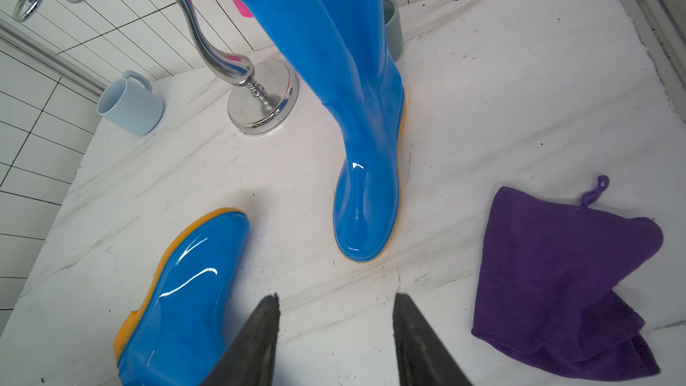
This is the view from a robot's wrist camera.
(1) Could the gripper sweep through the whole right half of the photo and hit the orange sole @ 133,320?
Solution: no
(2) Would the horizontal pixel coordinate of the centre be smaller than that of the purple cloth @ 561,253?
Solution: yes
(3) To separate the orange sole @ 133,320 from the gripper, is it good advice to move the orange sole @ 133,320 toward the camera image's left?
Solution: yes
